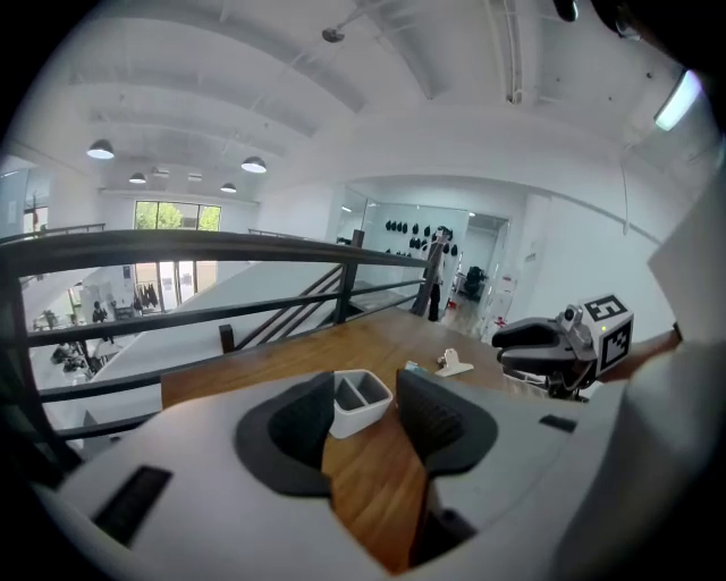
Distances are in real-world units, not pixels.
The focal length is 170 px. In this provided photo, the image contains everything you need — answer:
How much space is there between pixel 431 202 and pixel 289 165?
3912 mm

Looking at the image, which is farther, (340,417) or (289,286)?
(289,286)

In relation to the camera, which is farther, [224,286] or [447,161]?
[447,161]

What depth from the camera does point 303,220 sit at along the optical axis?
387.0cm

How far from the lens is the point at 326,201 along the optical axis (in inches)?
131.42

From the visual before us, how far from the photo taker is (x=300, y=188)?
12.722 feet

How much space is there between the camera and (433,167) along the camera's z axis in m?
1.874

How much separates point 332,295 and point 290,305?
0.222m

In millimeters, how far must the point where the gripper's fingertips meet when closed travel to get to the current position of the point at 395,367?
404

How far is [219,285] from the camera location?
4.920 ft

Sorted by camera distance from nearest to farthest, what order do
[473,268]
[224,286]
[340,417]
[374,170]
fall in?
[340,417]
[224,286]
[374,170]
[473,268]

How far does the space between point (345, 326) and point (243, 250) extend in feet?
1.435

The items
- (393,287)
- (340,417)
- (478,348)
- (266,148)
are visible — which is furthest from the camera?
(266,148)

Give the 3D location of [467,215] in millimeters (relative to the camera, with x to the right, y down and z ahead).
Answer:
(2343, -1616, 3306)

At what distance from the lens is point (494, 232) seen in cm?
466.6

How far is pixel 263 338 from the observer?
207.7 centimetres

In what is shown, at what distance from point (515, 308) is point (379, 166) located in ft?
9.580

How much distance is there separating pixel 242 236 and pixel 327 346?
1.337 ft

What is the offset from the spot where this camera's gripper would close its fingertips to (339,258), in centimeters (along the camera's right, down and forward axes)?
(-11.1, -18.2, 63.2)

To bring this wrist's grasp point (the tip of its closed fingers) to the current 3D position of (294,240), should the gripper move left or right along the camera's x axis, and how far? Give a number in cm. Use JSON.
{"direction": "left", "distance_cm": 24.5}

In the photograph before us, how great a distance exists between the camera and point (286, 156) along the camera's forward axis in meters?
3.992

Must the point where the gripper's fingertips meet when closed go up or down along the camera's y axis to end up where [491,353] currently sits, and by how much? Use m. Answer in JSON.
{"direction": "down", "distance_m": 0.233}

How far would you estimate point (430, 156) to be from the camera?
6.154 ft

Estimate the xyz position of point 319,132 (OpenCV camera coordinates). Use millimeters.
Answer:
(-1041, -3694, 3166)

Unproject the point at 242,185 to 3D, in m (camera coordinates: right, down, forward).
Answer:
(-4.040, -3.404, 4.504)

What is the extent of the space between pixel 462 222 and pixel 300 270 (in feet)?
11.551

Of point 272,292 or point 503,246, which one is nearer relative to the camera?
point 272,292
